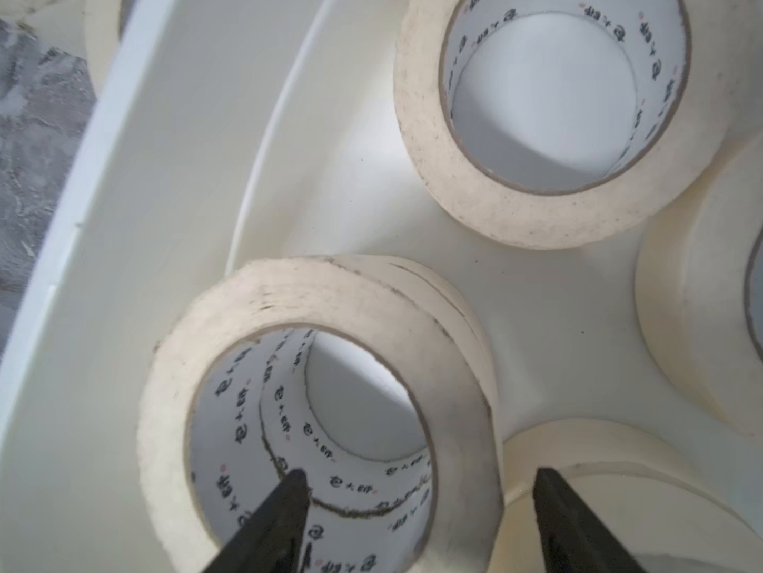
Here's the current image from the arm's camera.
How far do the arm's fingertips sit from the roll at (404, 516) (m)? Number only.
0.041
To center the gripper on the shallow off-white plastic storage box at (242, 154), go left or right?
left
Looking at this photo, what's the depth of the shallow off-white plastic storage box (m)? Number only.
0.132
